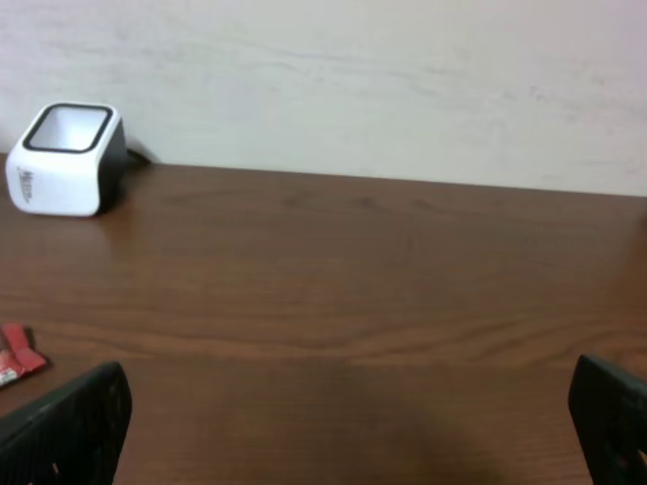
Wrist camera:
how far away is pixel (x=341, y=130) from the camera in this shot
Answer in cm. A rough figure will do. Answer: Roughly 59 centimeters from the viewpoint.
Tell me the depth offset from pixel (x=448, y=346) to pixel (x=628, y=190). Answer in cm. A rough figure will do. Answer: Something like 31 centimeters.
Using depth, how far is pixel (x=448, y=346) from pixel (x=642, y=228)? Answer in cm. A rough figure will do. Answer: That's roughly 41 centimeters.
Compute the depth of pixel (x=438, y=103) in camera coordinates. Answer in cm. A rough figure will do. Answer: Roughly 58 centimeters from the viewpoint.
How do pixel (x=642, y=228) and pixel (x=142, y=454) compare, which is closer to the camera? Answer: Pretty sure it's pixel (x=142, y=454).
